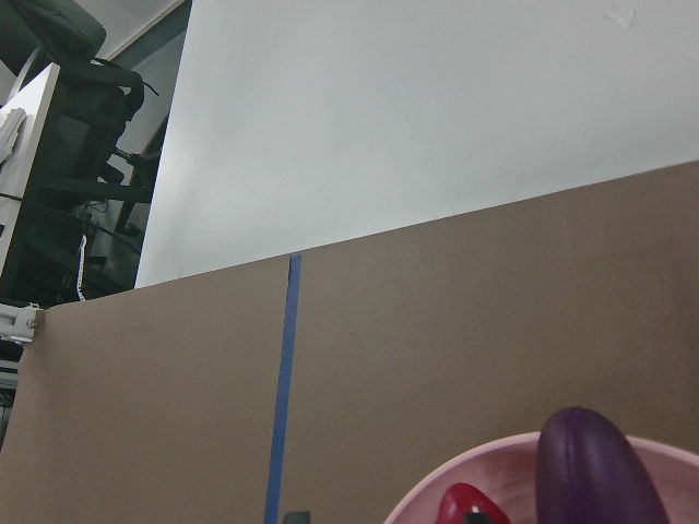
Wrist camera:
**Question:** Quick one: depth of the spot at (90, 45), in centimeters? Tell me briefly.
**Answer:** Maybe 165.7 cm.

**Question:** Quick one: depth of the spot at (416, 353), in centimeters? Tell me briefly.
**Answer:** Maybe 26.4 cm.

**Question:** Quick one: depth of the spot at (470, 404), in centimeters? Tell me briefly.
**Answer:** Maybe 23.8 cm.

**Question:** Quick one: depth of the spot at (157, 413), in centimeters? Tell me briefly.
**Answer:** Maybe 38.9 cm.

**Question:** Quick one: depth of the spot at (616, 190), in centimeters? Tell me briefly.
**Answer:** Maybe 22.5 cm.

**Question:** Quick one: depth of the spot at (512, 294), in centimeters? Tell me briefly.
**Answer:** Maybe 24.1 cm.

